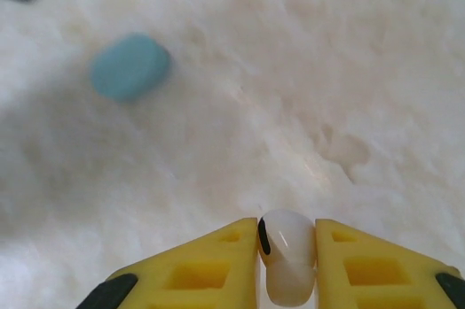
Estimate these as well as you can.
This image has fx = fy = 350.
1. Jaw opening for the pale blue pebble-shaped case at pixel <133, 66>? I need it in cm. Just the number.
5.9
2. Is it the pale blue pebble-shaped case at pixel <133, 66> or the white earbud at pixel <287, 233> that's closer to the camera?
white earbud
